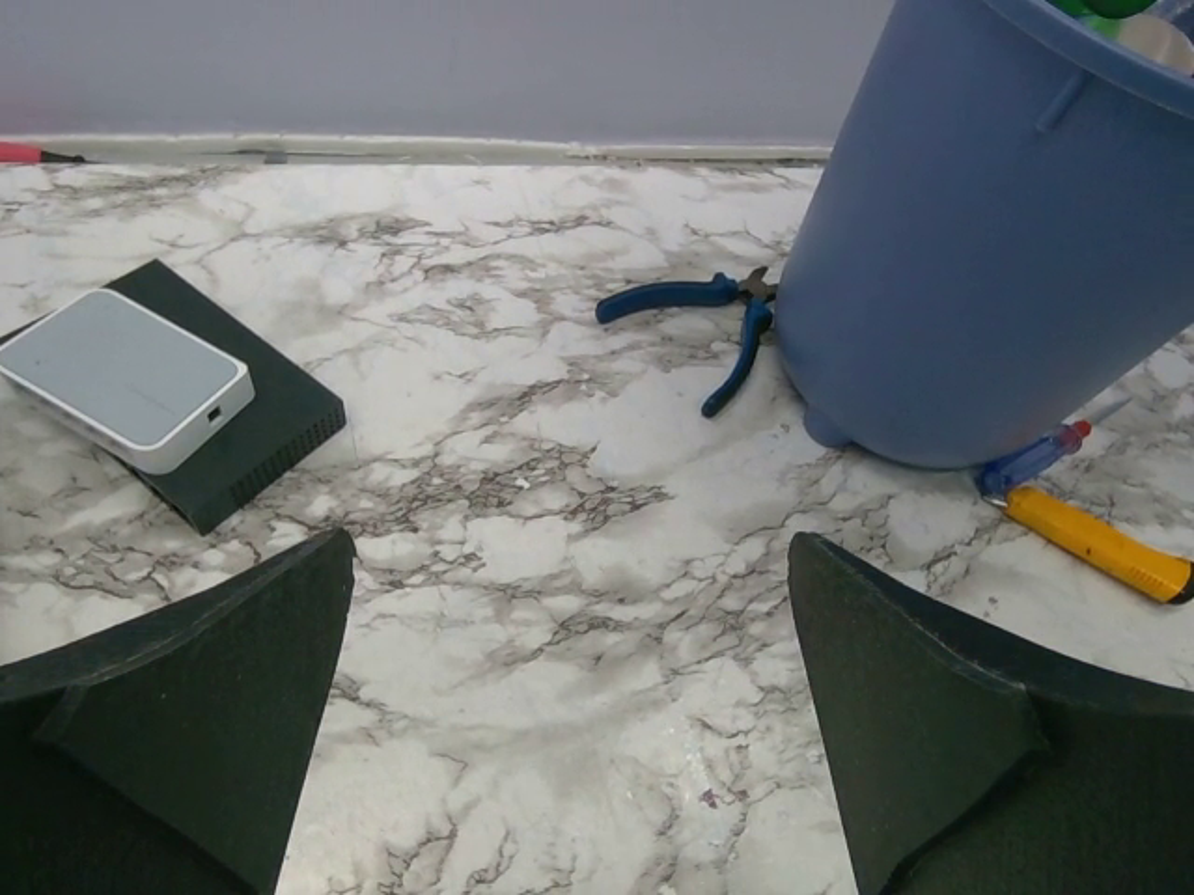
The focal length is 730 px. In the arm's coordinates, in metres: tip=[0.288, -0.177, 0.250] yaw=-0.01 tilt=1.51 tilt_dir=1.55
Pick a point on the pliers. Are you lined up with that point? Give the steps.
Pliers: at (722, 289)
Spot straight below the gripper: (486, 796)
Error right in the image ≈ 0.139 m
Error up in the image ≈ 0.343 m
Image right, in the arm's axes = (cos(yaw), sin(yaw)) = (cos(-0.01), sin(-0.01)) = (1.000, -0.010)
Image up, in the arm's axes = (-sin(yaw), cos(yaw)) = (0.010, 1.000)
Move = error right × image right + error up × image up = 0.139 × (1.000, -0.010) + 0.343 × (0.010, 1.000) = (0.142, 0.342) m
Goal = tip + move = (0.288, -0.177) + (0.142, 0.342) = (0.430, 0.165) m
Distance to move = √(0.142² + 0.342²) = 0.370 m
Lined up (within 0.02 m)? 0.370 ≥ 0.02, so no
